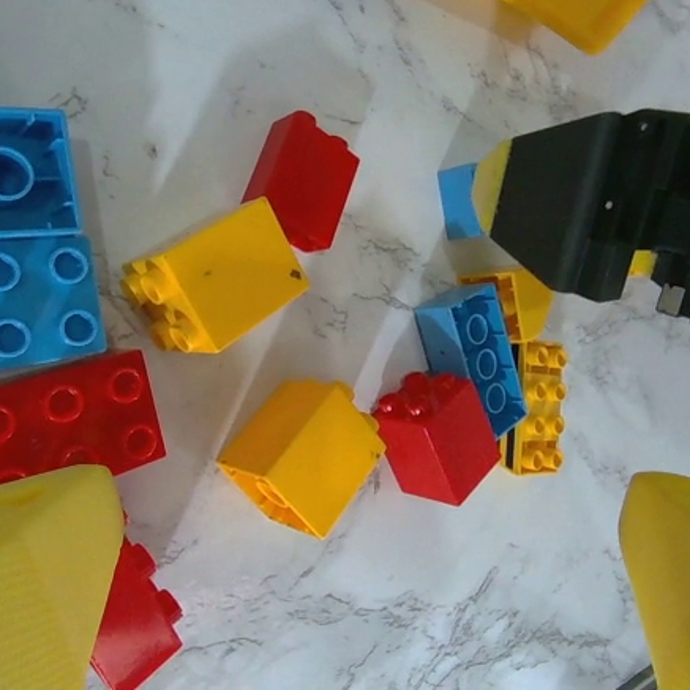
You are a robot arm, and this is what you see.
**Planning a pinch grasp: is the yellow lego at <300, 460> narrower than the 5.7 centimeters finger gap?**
yes

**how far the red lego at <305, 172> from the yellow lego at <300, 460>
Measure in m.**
It comes to 0.097 meters.

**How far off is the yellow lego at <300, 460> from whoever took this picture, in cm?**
I'd say 19.0 centimeters.

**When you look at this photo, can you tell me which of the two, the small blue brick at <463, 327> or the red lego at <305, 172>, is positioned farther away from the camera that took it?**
The farther one is the small blue brick.

